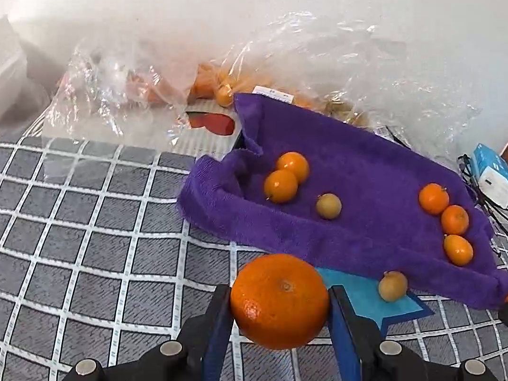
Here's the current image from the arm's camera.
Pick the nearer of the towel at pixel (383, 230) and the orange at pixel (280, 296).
orange
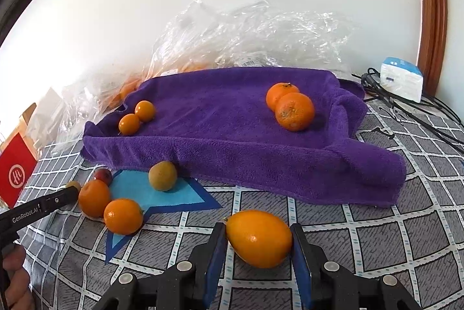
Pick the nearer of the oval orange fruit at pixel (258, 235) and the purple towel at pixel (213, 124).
oval orange fruit
